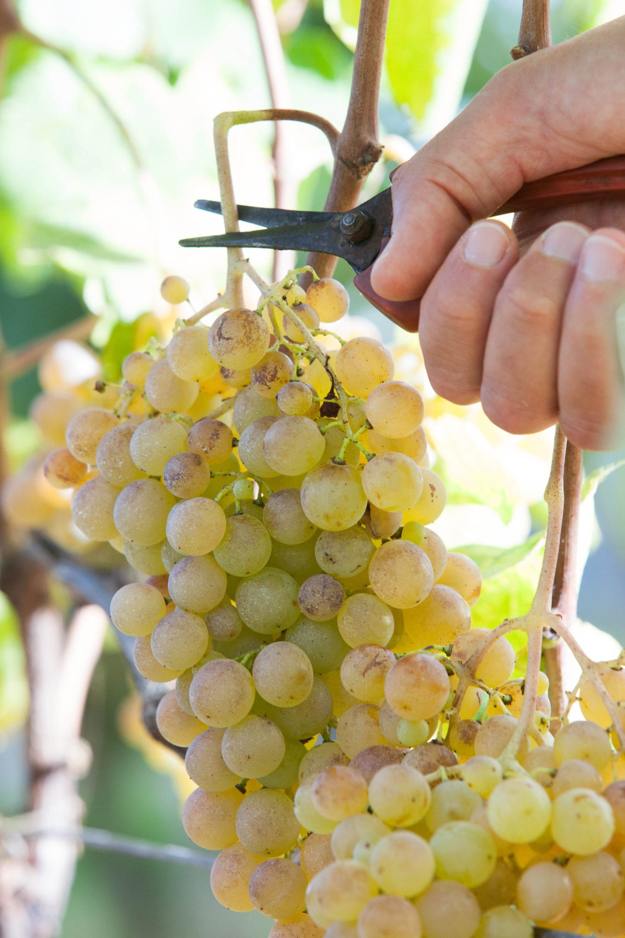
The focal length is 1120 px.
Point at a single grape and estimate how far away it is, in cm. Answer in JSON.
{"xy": [222, 692], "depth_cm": 27.0}
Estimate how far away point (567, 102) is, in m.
0.292
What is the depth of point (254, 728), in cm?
27.6
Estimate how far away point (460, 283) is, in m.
0.277
